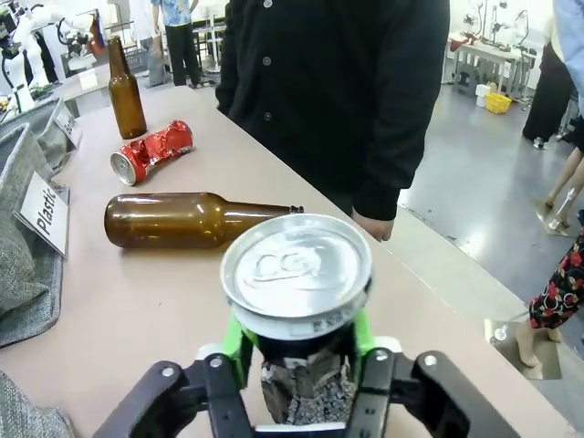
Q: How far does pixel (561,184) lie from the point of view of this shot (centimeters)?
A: 157.5
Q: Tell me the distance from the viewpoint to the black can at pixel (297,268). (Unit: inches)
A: 4.2
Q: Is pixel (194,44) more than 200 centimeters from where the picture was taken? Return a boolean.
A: True
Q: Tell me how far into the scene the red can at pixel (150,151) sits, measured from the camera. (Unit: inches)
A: 16.8
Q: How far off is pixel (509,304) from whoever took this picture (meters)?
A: 1.190
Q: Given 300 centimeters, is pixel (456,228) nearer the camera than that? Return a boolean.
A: True
